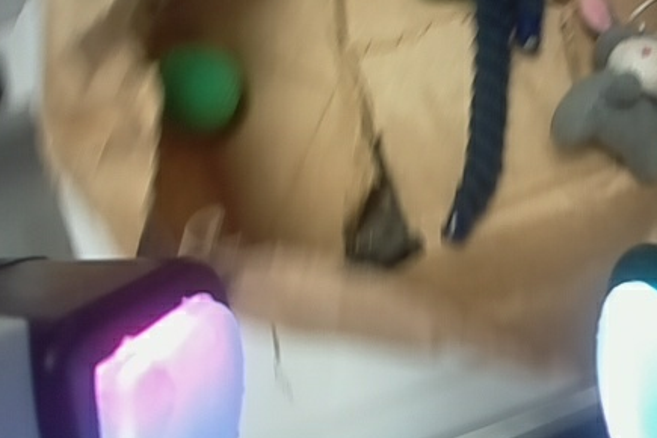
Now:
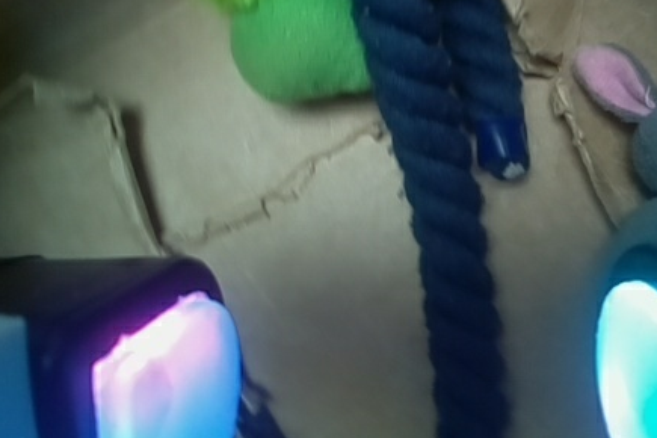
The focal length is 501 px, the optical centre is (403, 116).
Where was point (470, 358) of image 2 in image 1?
[488, 127]
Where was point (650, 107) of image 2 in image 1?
[607, 27]
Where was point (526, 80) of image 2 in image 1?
[550, 3]
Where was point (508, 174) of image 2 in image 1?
[526, 45]
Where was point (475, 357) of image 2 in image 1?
[490, 127]
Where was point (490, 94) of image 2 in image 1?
[527, 3]
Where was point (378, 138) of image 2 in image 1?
[464, 18]
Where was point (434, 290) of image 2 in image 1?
[478, 90]
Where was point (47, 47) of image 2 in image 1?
out of view
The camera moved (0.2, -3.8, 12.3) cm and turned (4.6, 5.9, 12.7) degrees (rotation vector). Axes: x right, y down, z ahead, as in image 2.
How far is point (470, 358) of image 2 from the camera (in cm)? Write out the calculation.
Same point in image 1: (488, 127)
Lens distortion: small
Corrected for the turn = (488, 127) rotated by (-4.6, -5.9, -12.7) degrees = (441, 154)
Disparity in y = 154 − 358 = -204 px
Pixels from centre = 154 − 116 = 38 px
Depth = (focal length × move down − pixels from centre × move ahead) ÷ disparity = (501 × (-3.8) − 38 × 12.3) ÷ (-204) = (-1903.8 − 467.4) ÷ (-204) = -2371.2 ÷ (-204) = 11.6 cm
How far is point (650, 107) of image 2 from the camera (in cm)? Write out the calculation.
Same point in image 1: (607, 27)
Lens distortion: small
Corrected for the turn = (607, 27) rotated by (-4.6, -5.9, -12.7) degrees = (528, 35)
Disparity in x = 528 − 650 = -122 px
Pixels from centre = 528 − 403 = 125 px
Depth = (focal length × move right − pixels from centre × move ahead) ÷ disparity = (501 × 0.2 − 125 × 12.3) ÷ (-122) = (100.2 − 1537.5) ÷ (-122) = -1437.3 ÷ (-122) = 11.8 cm
